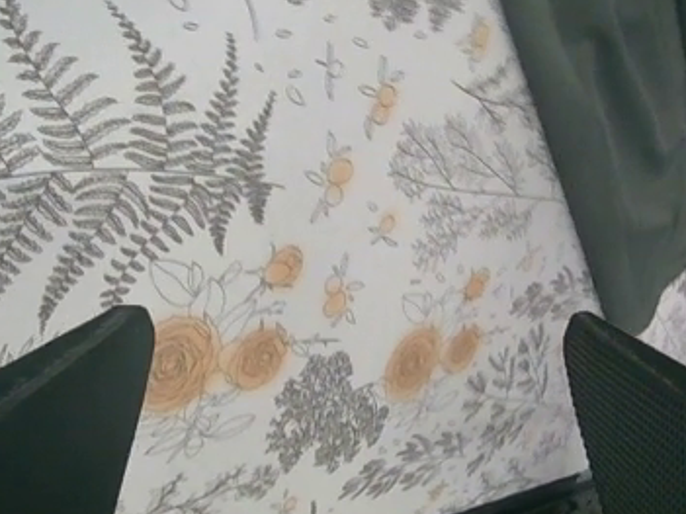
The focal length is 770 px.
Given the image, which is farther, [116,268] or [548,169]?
[548,169]

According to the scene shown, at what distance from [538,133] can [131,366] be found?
0.301 meters

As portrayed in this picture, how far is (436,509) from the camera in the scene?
0.467m

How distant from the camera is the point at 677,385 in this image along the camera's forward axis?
10.1 centimetres

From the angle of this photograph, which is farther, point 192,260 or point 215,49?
point 192,260

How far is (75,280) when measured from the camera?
0.242 metres

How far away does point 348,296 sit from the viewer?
1.106 ft

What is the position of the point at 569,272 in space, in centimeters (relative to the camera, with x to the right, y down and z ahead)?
(14.2, 1.0, 47.7)

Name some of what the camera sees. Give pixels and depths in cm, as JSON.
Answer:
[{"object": "fern-print table", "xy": [102, 49], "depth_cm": 22.1}]

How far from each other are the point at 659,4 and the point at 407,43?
19.8 centimetres

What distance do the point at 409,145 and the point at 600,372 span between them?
0.214 m

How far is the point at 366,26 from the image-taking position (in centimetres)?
28.7

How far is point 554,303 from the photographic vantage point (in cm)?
47.7

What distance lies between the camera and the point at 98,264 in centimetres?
24.6

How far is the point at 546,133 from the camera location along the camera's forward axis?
1.309 feet

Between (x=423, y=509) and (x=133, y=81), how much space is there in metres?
0.321

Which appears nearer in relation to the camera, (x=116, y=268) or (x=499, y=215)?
(x=116, y=268)

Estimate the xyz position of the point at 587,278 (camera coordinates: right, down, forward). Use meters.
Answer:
(0.160, 0.014, 0.499)
